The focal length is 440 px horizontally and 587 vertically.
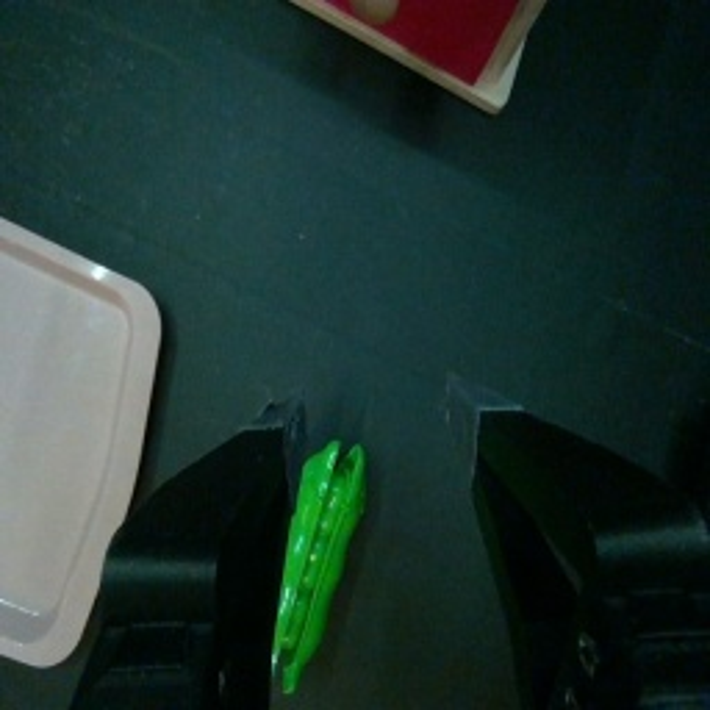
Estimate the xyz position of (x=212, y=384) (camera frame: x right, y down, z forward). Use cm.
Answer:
(-8.1, 1.3, 24.4)

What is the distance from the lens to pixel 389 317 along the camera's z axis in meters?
0.25

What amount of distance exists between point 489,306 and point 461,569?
0.380ft

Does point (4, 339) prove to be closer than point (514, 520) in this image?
No

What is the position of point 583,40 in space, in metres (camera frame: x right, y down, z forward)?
(0.134, -0.138, 0.254)

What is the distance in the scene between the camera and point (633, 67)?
256 millimetres

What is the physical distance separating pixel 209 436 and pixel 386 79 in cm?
18.2

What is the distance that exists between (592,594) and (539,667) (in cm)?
1.8

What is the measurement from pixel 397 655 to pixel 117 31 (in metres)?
0.31

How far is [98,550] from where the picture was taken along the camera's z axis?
23.7 cm

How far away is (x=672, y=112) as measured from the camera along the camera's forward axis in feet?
0.84

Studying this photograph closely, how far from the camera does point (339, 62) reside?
24.6 centimetres

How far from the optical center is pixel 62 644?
23.6 centimetres

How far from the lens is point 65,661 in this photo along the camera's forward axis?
0.24m

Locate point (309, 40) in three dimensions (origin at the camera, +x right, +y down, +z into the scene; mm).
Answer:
(-27, -133, 245)

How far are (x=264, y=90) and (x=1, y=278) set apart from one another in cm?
16.5

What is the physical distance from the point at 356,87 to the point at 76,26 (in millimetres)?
156

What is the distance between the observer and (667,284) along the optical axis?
0.837ft

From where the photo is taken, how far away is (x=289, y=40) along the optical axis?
245 mm

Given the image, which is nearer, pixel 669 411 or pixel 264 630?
pixel 264 630
